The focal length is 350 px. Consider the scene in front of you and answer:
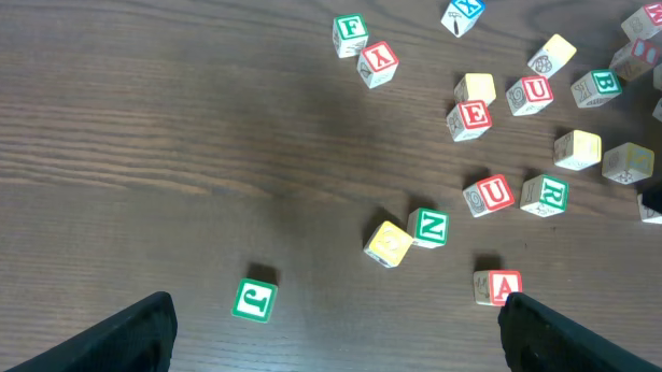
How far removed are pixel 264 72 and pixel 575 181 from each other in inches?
14.04

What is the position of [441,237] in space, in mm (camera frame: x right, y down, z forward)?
(100, 46, 312)

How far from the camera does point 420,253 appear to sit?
0.337m

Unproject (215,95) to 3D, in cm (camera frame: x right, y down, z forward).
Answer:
(-12.0, -9.5, 36.7)

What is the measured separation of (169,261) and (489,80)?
36.3cm

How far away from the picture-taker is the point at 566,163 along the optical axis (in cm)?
36.6

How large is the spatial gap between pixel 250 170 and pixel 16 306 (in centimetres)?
22.7

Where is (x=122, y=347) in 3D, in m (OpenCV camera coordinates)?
(-0.045, 0.035, 0.076)

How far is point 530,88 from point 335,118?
20.8 centimetres

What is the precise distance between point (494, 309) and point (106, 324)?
0.337m

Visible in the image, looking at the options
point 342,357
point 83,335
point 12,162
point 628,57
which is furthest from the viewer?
point 628,57

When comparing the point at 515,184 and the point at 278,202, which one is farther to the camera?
the point at 515,184

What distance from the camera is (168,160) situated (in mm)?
343

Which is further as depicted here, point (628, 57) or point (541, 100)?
point (628, 57)

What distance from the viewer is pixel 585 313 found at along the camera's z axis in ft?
1.094

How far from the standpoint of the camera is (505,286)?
30.5 cm

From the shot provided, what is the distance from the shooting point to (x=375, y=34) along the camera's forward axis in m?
0.404

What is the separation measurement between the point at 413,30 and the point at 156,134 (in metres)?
0.308

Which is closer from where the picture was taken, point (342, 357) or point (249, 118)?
point (342, 357)

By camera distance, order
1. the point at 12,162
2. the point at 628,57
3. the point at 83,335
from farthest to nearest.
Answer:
1. the point at 628,57
2. the point at 12,162
3. the point at 83,335

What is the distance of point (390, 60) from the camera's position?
0.359 metres

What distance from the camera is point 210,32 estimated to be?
387mm

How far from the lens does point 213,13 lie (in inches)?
15.54
